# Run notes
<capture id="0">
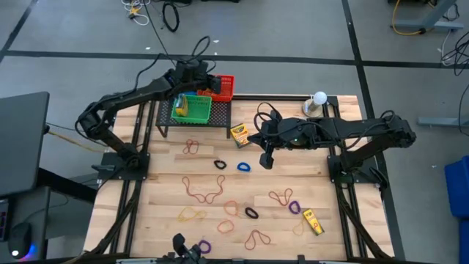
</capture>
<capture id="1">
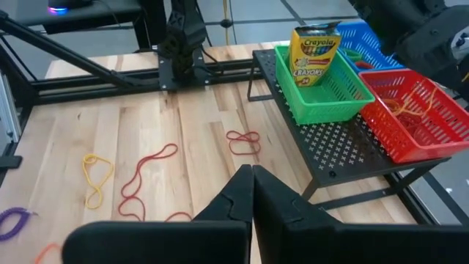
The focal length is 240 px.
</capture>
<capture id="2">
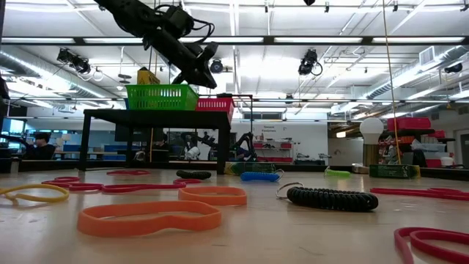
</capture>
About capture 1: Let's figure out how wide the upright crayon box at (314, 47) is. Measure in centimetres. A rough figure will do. 7 centimetres.
